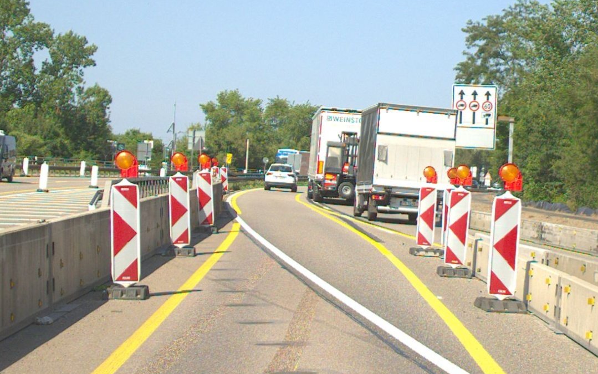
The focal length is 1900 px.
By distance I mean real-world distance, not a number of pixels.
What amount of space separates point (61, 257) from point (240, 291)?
337cm

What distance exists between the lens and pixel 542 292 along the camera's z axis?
1956cm

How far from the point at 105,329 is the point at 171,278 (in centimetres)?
656

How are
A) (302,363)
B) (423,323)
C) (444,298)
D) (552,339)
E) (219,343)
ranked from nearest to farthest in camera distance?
(302,363), (219,343), (552,339), (423,323), (444,298)

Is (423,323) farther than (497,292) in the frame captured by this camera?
No

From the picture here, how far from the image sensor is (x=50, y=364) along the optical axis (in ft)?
45.4

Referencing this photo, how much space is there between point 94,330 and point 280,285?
5443 mm

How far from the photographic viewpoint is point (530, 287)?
20.0 m

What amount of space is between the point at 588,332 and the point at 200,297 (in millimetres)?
4914

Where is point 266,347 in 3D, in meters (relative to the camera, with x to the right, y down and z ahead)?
(-0.25, 1.24, 14.80)

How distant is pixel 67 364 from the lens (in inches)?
539

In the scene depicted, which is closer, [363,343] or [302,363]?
[302,363]

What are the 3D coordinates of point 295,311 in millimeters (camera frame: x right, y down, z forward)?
(-32, 1179, 18206)

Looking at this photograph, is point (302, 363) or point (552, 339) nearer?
point (302, 363)

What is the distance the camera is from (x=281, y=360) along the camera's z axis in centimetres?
1383

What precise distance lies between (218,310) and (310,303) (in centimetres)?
126

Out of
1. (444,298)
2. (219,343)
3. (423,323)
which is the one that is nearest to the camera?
(219,343)

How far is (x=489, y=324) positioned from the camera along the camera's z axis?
57.6 feet

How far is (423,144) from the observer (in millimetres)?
52949

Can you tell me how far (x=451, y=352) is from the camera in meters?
14.6

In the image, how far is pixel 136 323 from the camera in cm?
1688

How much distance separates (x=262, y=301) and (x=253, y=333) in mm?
3441

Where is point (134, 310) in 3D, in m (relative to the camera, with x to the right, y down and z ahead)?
(-1.57, 1.18, 18.28)
